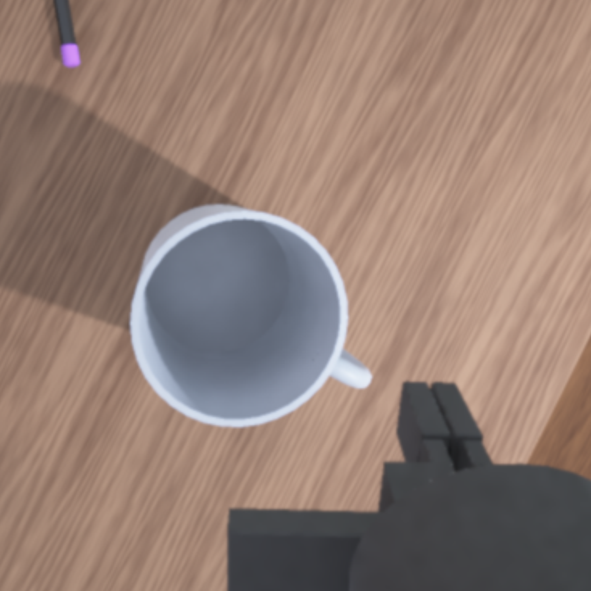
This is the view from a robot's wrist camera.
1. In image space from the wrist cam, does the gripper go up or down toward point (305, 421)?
down
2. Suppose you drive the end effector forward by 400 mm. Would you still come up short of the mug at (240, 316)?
No.
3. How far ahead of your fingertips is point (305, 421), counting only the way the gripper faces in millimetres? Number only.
154
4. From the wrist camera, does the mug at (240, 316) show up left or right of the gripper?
left
